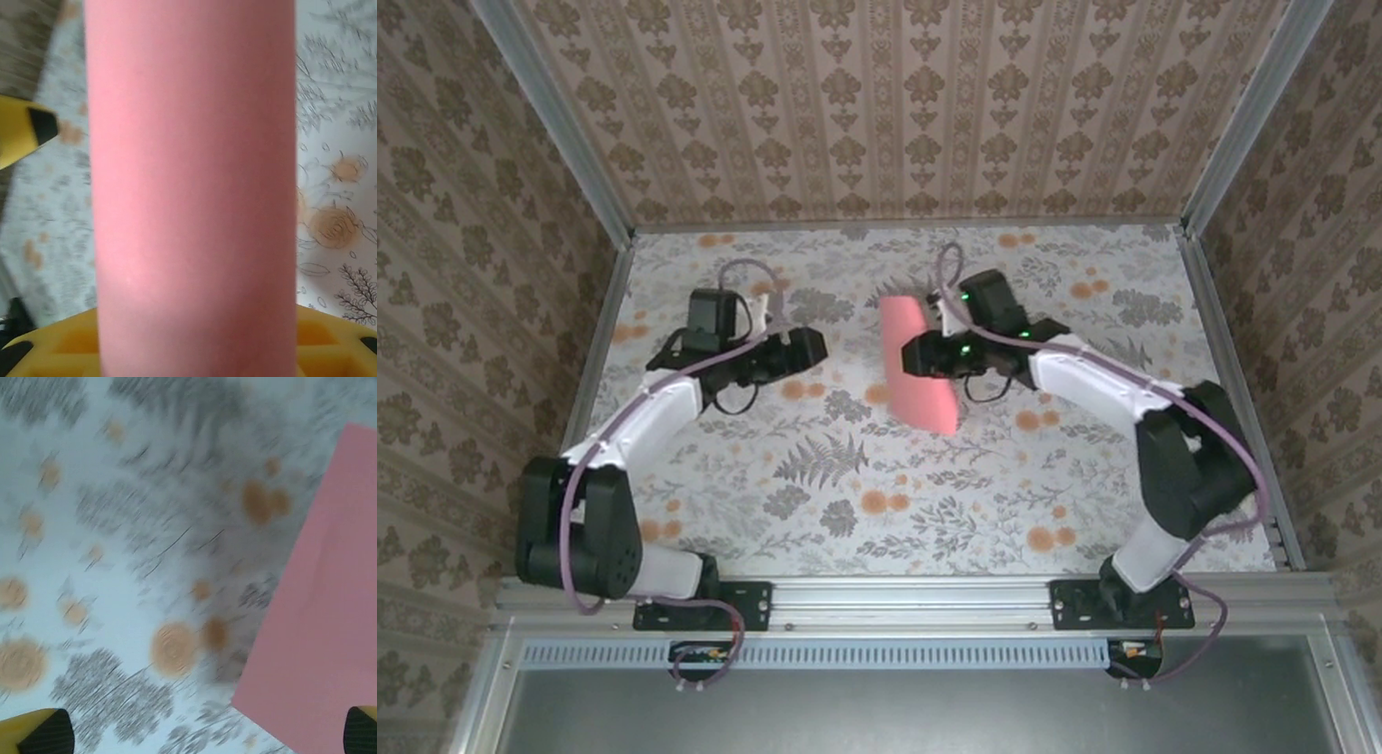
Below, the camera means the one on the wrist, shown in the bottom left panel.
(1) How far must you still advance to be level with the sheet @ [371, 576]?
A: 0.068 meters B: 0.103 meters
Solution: B
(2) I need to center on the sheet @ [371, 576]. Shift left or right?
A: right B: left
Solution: A
